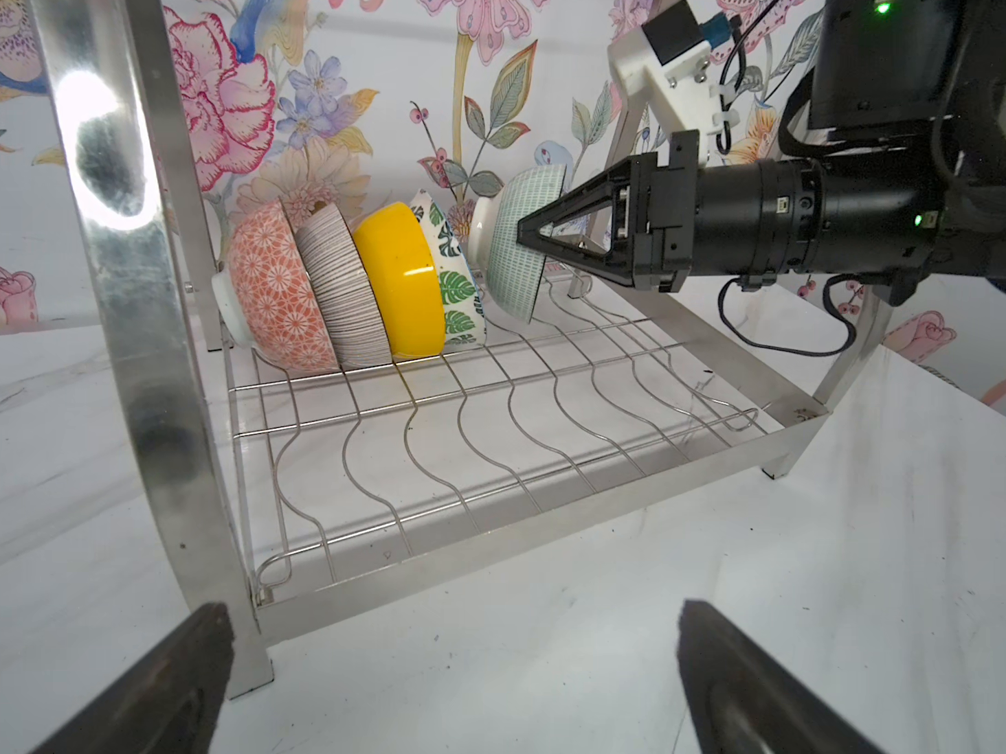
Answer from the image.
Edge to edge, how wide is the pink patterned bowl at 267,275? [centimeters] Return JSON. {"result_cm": 4.5}
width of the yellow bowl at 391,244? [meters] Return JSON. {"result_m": 0.042}
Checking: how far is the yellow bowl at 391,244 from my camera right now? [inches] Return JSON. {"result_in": 11.8}
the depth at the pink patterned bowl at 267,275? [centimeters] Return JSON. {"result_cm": 26.6}
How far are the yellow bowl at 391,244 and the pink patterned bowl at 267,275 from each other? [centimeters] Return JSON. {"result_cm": 7.9}
